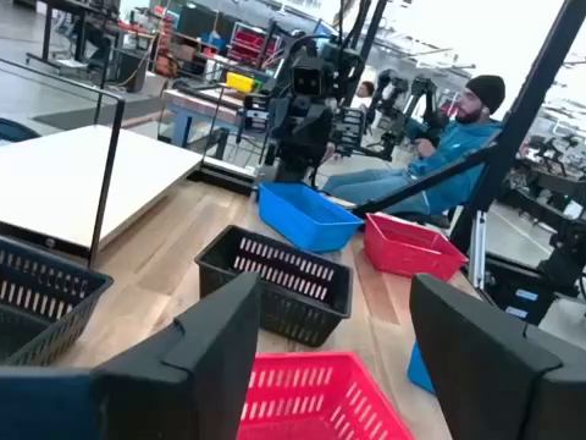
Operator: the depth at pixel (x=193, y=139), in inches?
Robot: ~85 inches
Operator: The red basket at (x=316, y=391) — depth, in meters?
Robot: ~0.31 meters
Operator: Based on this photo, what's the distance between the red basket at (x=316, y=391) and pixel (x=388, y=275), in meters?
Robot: ~0.35 meters
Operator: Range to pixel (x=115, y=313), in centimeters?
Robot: ~36 centimeters
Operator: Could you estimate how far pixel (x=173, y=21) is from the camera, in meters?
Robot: ~3.51 meters
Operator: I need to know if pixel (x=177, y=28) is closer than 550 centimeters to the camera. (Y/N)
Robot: Y
